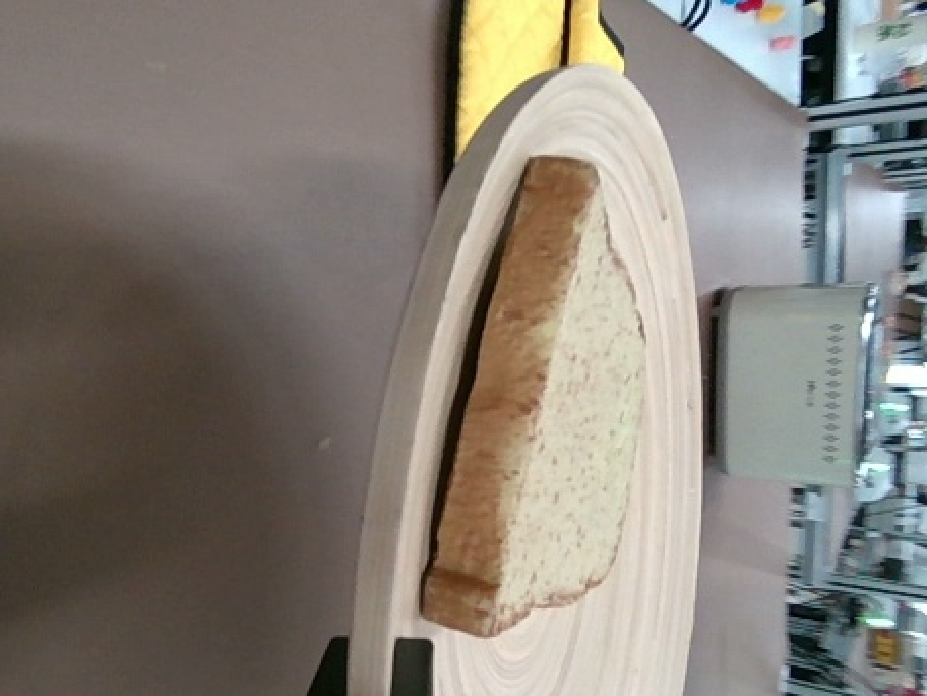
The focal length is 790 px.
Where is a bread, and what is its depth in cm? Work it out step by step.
Pixel: (537, 489)
Endpoints: (511, 624), (592, 167)
Apparent span = √((592 - 511)² + (624 - 167)²) = 464 px
Actual span ≈ 10.6 cm
Depth = focal length · actual span / apparent span = 790 · 10.6 / 464 = 18.0 cm
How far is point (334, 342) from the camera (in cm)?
39.4
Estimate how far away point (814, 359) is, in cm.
92.6
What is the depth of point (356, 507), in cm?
41.8
